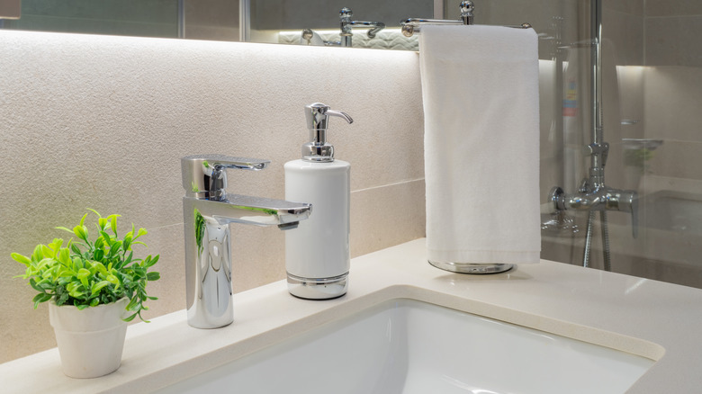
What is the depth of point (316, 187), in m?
0.833
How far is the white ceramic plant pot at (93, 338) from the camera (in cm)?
60.4
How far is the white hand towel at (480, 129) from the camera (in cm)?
95.5
